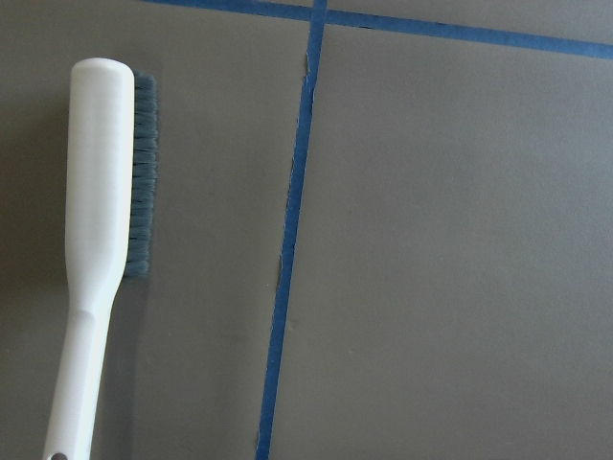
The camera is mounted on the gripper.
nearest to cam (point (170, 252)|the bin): not in this picture
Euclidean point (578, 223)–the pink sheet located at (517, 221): not visible
point (323, 166) z-depth: 0.326 m
lens-to-point (137, 106) distance: 0.322 m
estimated depth of the white brush: 0.278 m
